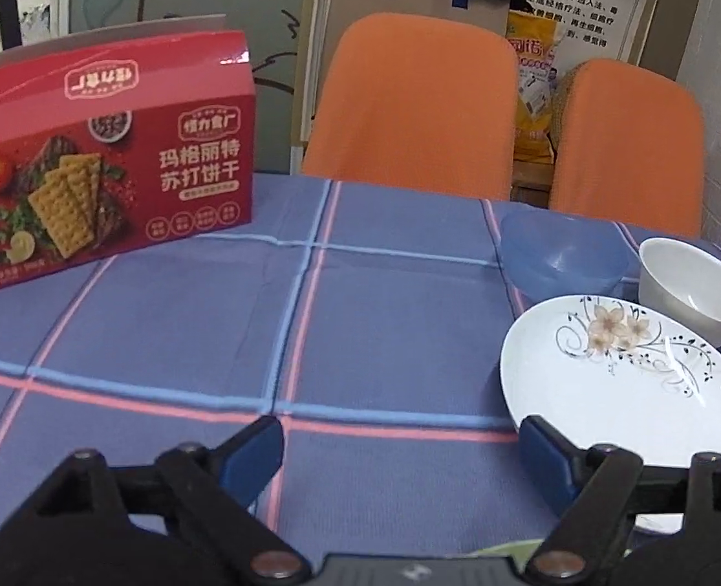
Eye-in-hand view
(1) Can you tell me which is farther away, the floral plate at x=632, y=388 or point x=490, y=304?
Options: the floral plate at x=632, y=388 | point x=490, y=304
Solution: point x=490, y=304
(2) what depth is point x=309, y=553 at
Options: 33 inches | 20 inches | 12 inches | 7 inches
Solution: 7 inches
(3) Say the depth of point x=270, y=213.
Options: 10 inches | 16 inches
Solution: 16 inches
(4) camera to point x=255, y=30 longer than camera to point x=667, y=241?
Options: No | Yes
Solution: Yes
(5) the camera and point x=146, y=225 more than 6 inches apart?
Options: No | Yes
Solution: Yes
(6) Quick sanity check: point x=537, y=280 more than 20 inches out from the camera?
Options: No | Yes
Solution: No
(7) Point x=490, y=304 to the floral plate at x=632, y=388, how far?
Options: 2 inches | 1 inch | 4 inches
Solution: 4 inches
